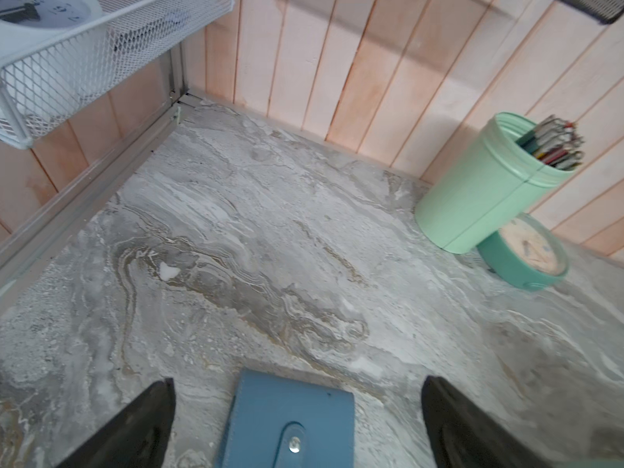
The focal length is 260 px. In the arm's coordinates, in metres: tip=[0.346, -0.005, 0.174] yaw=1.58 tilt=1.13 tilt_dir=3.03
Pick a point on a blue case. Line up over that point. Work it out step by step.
Blue case: pixel (287, 417)
Going straight down, the gripper lands at: (252, 422)
Offset right in the picture ≈ 0.029 m
Offset up in the picture ≈ 0.003 m
Picture right, in the arm's axes = (cos(yaw), sin(yaw)) = (cos(1.58), sin(1.58)) = (-0.009, 1.000)
Picture up, in the arm's axes = (-sin(yaw), cos(yaw)) = (-1.000, -0.009)
Move = offset right × picture right + offset up × picture up = 0.029 × (-0.009, 1.000) + 0.003 × (-1.000, -0.009) = (-0.003, 0.029) m
Target = tip + move = (0.346, -0.005) + (-0.003, 0.029) = (0.343, 0.024) m
Length of the move = √((-0.003)² + 0.029²) = 0.029 m
Lined up before the move (within 0.02 m)? 0.029 ≥ 0.02, so no
